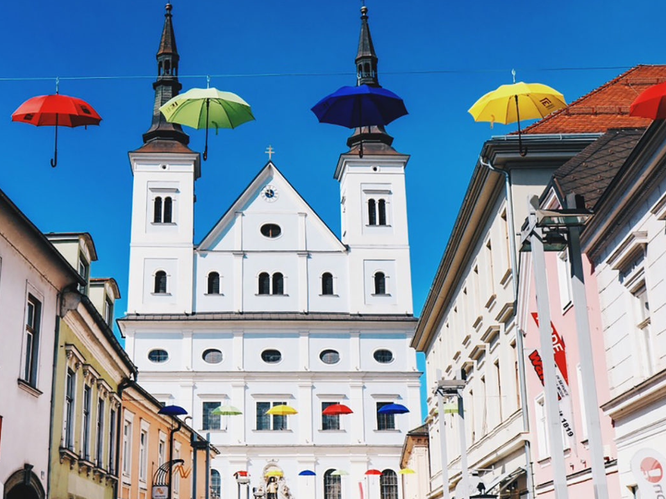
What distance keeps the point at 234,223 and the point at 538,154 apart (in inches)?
1819

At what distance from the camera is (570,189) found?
58.1ft

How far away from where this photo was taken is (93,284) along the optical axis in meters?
24.3

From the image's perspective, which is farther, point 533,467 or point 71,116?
point 533,467

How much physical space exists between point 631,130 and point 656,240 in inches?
299

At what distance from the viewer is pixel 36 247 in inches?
643

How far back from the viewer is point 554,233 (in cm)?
1301

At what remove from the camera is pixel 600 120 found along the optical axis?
958 inches

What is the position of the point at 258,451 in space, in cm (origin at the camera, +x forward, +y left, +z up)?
(6132, 467, -1268)

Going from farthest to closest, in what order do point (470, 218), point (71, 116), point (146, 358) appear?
1. point (146, 358)
2. point (470, 218)
3. point (71, 116)

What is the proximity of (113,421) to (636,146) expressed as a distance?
1525 centimetres

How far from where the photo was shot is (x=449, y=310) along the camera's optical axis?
3438cm

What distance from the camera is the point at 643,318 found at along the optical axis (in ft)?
49.2

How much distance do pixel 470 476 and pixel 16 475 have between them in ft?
55.5

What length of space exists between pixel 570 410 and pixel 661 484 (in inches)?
287

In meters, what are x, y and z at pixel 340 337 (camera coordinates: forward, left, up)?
(64.64, -0.45, -5.83)

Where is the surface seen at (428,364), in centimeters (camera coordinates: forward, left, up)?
(4113, -397, -478)

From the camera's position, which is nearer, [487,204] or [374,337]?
[487,204]

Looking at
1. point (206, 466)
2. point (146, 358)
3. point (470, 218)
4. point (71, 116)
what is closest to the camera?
point (71, 116)

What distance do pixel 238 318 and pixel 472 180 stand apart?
40.2 meters

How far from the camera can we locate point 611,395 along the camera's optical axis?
16.5m

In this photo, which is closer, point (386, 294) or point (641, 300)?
point (641, 300)

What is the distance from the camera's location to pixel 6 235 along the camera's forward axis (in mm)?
15018
